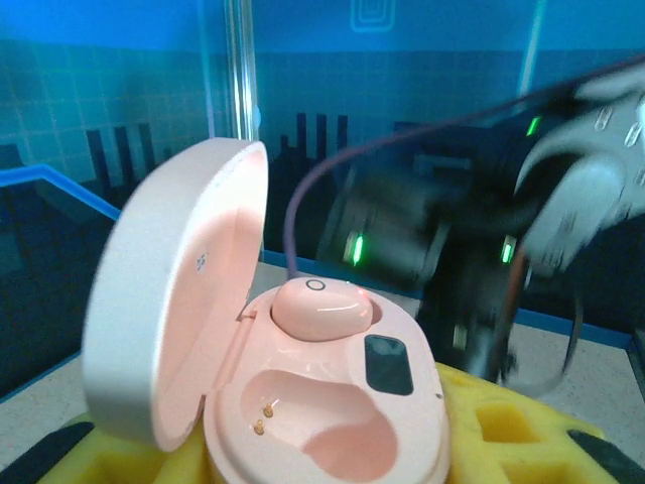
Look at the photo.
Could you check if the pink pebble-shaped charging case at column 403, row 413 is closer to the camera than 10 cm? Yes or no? Yes.
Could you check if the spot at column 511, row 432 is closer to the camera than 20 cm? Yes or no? Yes.
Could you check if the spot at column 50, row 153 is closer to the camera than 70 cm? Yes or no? Yes.
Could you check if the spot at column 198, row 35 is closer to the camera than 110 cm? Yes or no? Yes.
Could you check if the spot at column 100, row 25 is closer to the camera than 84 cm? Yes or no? Yes.
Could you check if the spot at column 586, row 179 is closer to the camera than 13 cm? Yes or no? No.
